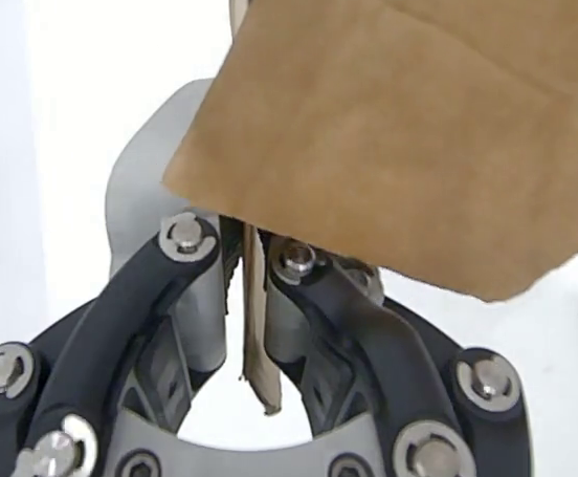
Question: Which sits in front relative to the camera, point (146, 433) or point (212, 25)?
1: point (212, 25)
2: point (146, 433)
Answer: 2

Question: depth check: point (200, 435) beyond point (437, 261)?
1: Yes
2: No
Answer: 1

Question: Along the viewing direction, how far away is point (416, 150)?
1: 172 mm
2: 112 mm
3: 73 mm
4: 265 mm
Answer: 3

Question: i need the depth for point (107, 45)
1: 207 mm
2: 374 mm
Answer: 2

